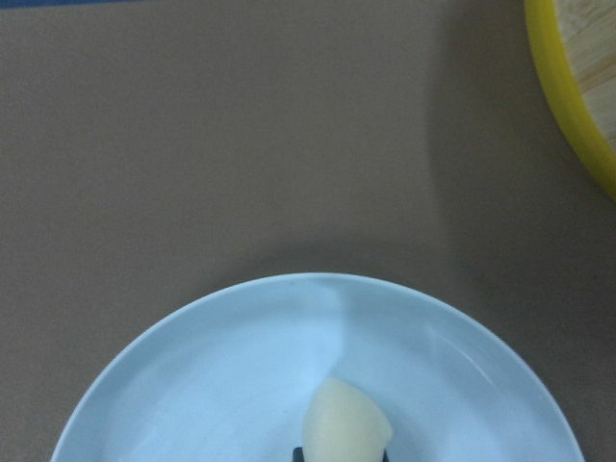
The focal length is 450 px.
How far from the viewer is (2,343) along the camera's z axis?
0.169 meters

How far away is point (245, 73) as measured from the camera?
16.9 cm

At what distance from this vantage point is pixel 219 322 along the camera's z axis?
15.6cm

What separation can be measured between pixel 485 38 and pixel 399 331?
11.4cm

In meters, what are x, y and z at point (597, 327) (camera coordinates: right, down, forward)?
(0.108, 0.035, 0.167)

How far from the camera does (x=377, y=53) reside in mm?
169

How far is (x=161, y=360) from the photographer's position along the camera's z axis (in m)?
0.156

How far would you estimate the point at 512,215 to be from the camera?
16.8cm

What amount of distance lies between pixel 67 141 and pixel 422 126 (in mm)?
134

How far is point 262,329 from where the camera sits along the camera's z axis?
160 mm

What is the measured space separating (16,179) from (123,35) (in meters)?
0.068

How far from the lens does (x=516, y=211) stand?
168 mm

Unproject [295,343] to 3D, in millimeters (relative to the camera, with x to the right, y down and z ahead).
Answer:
(-4, 40, 161)

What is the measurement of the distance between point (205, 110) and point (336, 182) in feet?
0.186

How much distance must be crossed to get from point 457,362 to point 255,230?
8.6 cm

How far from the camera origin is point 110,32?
0.557 ft

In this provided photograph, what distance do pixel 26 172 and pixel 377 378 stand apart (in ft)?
0.500

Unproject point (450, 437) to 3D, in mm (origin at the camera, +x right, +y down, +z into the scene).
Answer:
(50, 72, 158)
